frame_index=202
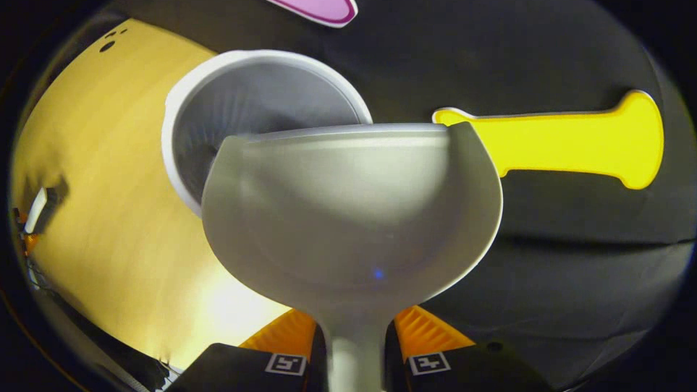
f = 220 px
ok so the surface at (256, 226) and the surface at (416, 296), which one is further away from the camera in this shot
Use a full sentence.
Given the surface at (256, 226) and the surface at (416, 296), the farther one from the lens is the surface at (256, 226).
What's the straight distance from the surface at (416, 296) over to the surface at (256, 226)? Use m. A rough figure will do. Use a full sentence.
The actual distance between the surface at (416, 296) and the surface at (256, 226) is close to 0.13m.
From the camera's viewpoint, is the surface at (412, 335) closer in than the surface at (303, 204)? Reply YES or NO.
YES
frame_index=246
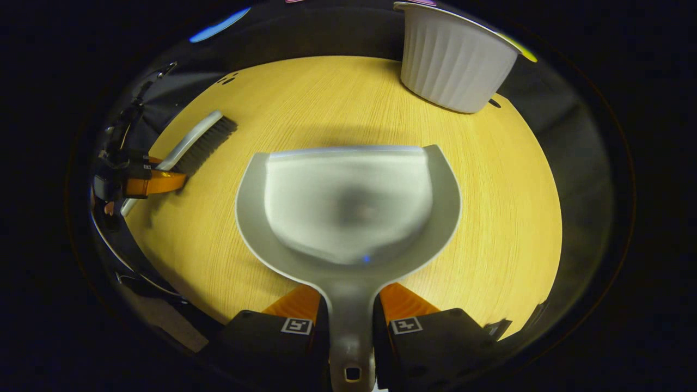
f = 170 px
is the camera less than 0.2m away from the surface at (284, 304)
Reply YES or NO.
YES
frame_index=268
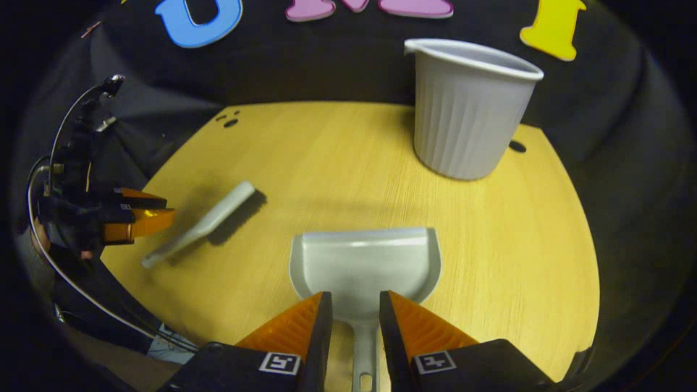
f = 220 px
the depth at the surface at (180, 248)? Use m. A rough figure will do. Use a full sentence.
The depth at the surface at (180, 248) is 0.22m.
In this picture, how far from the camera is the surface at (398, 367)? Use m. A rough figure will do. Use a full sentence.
The camera sees the surface at (398, 367) at a depth of 0.06m.
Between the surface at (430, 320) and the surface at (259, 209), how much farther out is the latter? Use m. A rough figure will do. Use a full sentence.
Along the optical axis, the surface at (259, 209) is offset behind the surface at (430, 320) by 0.22m.
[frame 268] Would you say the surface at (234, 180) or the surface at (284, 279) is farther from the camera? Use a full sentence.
Seen from the camera, of the surface at (234, 180) and the surface at (284, 279) the further one is the surface at (234, 180).
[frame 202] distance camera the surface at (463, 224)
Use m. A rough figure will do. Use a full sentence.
The depth at the surface at (463, 224) is 0.15m.
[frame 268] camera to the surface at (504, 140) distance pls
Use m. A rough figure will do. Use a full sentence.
The depth of the surface at (504, 140) is 0.22m.
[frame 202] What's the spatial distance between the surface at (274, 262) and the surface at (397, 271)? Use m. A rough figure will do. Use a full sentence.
The direct distance between the surface at (274, 262) and the surface at (397, 271) works out to 0.09m.
